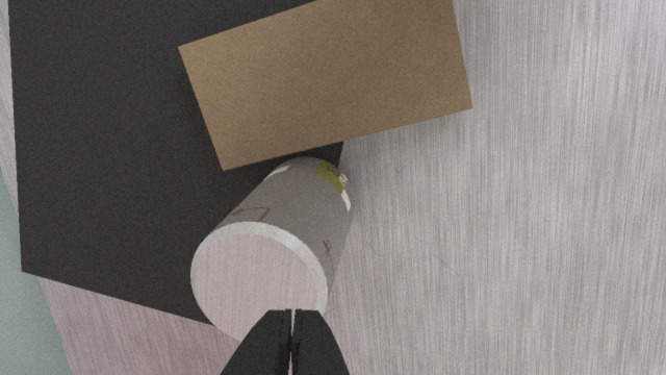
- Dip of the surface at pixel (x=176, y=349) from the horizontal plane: 0 deg
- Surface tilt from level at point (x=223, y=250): 0 deg
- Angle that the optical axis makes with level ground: 69 deg
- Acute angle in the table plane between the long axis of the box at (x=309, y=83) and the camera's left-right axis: 16 deg
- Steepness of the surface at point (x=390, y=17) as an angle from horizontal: 0 deg
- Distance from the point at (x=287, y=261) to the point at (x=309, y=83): 11.7 centimetres
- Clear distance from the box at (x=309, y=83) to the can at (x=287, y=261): 0.7 centimetres
